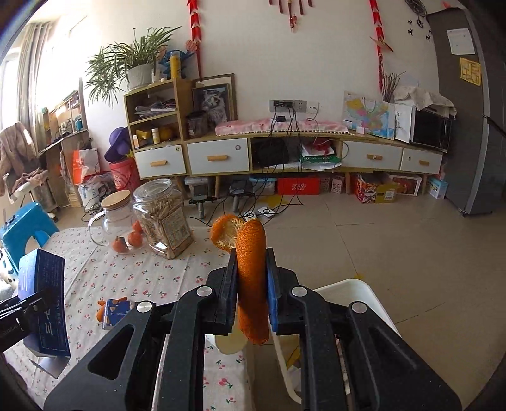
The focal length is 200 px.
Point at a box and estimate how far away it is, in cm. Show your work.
Location: (290, 186)
Edge pixels: (277, 186), (319, 186)
Size in pixels = 319 − 277 = 42 px
Real size ≈ 27.6 cm
Depth = focal length × real size / size in pixels = 200 × 27.6 / 42 = 131.4 cm
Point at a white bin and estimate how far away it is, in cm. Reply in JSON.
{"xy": [347, 291], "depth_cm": 35.9}
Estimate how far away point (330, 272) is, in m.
0.700
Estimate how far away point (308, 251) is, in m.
0.813
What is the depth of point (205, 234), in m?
0.450
